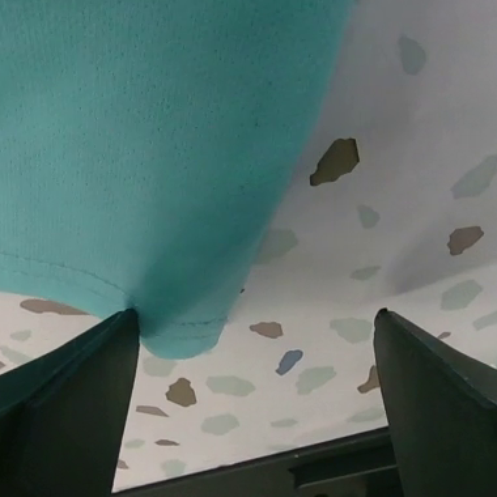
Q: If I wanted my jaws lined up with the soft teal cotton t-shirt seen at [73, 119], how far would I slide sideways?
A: Probably 4.1 centimeters left.
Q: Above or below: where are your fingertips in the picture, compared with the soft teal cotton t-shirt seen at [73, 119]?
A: In the picture, the fingertips are below the soft teal cotton t-shirt seen at [73, 119].
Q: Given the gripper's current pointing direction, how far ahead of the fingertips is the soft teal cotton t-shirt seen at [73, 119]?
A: 1.6 centimeters along the approach axis.
